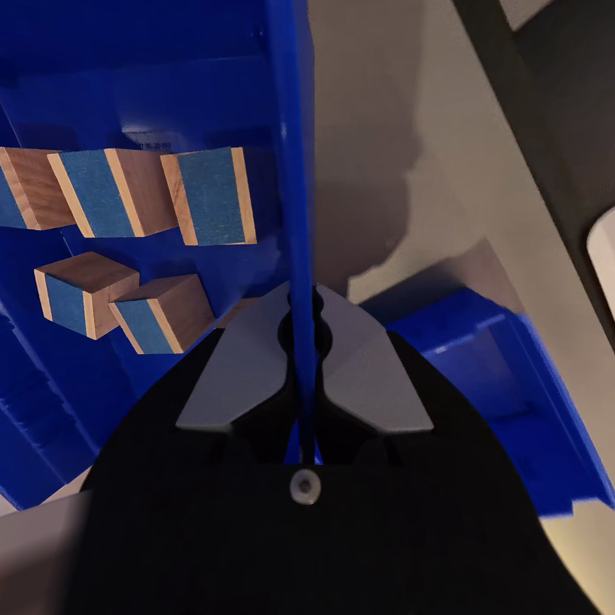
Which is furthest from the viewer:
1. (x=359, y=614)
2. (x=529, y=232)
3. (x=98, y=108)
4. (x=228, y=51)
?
(x=529, y=232)

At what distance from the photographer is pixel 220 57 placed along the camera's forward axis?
0.122 metres

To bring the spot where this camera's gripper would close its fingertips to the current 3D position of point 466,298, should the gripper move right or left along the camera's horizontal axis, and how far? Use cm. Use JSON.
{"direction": "right", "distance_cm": 15.6}

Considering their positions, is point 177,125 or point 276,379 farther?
point 177,125

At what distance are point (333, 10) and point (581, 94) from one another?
0.683 feet

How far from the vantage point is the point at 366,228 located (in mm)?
274

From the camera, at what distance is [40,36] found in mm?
113

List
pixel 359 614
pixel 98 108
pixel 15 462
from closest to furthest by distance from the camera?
pixel 359 614 < pixel 98 108 < pixel 15 462

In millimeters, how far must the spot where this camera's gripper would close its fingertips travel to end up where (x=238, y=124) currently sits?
92

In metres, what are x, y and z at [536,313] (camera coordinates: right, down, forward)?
(0.239, 0.007, 0.270)

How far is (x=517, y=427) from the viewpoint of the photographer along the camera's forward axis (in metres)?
0.310

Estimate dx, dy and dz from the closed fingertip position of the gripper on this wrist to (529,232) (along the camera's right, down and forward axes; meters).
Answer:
(0.210, -0.061, 0.101)

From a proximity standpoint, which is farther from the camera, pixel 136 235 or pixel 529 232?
pixel 529 232

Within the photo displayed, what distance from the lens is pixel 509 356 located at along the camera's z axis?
27.6 cm

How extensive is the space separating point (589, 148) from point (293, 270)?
0.301 m

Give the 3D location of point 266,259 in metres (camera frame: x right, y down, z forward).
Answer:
(-0.026, -0.030, 0.161)

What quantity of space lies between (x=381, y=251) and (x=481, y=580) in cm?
26.7

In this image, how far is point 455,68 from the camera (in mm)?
211

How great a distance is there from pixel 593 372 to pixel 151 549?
412 mm

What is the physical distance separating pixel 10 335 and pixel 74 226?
7.9 centimetres

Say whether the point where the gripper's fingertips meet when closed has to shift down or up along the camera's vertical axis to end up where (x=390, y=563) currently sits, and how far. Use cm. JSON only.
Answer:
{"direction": "down", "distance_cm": 5.0}

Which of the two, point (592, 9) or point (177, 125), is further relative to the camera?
point (592, 9)

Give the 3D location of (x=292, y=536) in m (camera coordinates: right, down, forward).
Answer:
(-0.002, 0.038, 0.043)

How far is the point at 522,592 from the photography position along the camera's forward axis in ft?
0.124

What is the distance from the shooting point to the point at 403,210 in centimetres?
26.0

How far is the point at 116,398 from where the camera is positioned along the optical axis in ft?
0.755

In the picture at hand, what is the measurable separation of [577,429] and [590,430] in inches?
6.48
